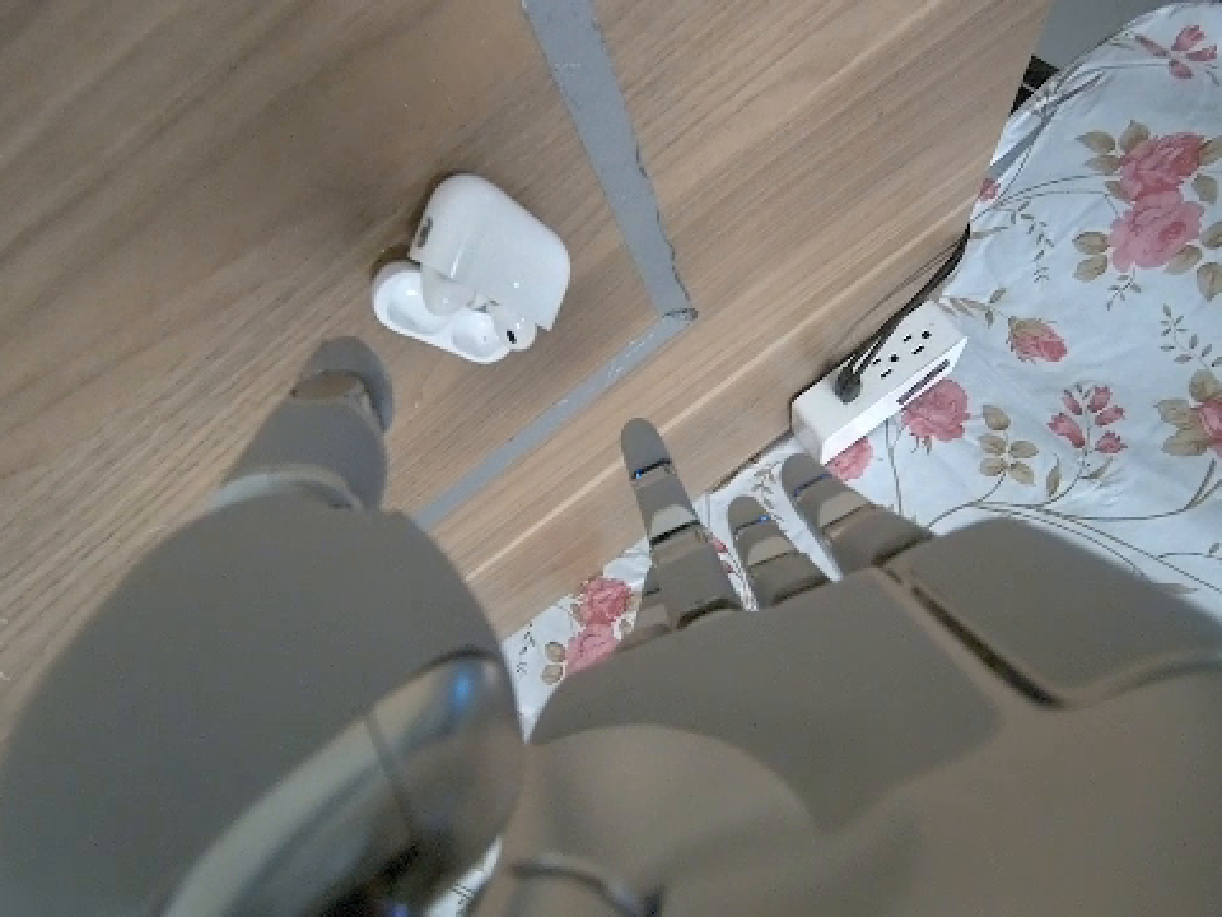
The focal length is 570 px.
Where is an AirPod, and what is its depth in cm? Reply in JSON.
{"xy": [469, 296], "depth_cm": 18.0}
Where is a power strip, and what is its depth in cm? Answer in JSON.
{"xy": [915, 357], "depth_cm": 45.6}
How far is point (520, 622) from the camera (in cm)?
55.6
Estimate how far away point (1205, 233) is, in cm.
43.4
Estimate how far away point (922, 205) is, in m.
0.34
